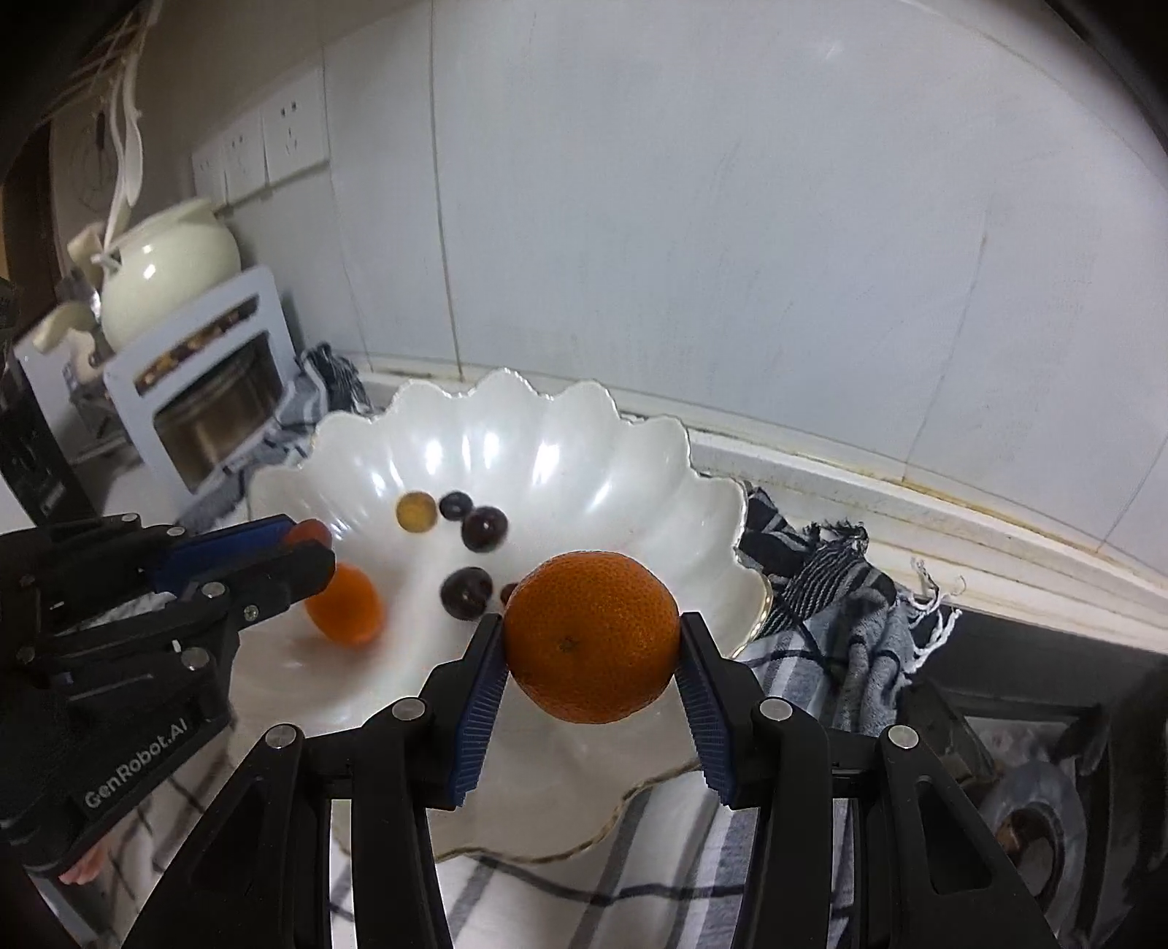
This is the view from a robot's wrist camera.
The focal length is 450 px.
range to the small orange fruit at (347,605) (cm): 20
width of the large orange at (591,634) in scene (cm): 4
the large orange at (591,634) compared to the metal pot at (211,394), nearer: large orange
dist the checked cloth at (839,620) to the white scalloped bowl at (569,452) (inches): 8
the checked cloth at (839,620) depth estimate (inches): 8
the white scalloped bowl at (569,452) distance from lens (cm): 29
